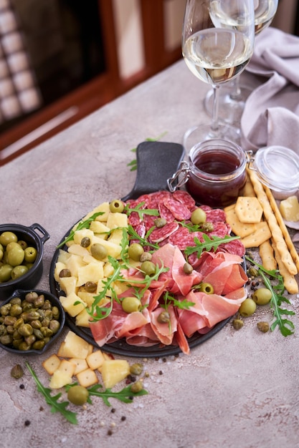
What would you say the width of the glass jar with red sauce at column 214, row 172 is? approx. 91 millimeters
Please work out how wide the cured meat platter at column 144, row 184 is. approx. 258 millimeters
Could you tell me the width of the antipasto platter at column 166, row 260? approx. 266 millimeters
